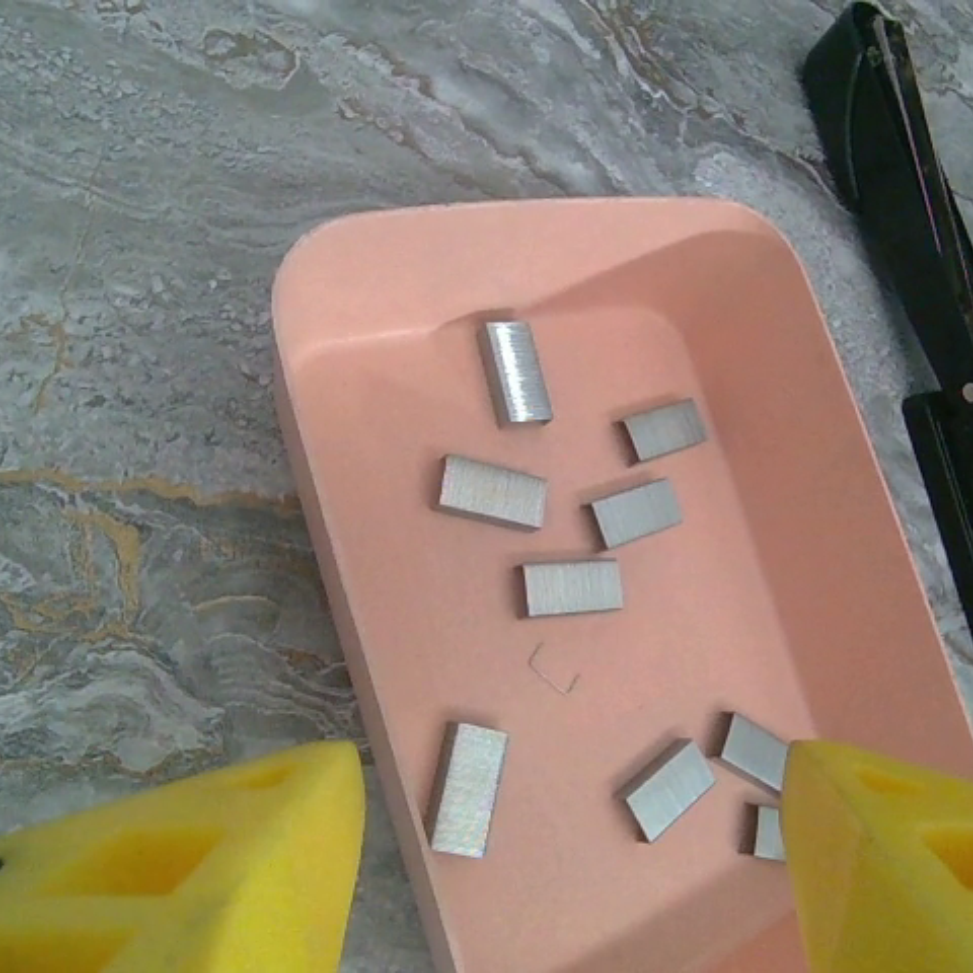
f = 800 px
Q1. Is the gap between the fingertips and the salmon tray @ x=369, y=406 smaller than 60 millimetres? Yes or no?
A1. No.

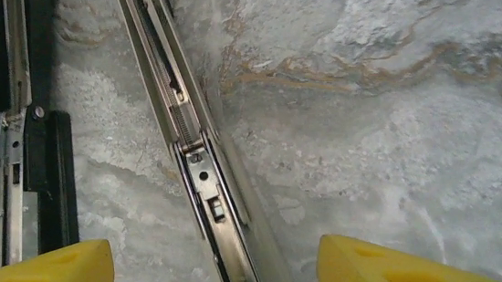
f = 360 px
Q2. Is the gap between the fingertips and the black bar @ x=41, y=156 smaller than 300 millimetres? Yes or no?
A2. Yes.

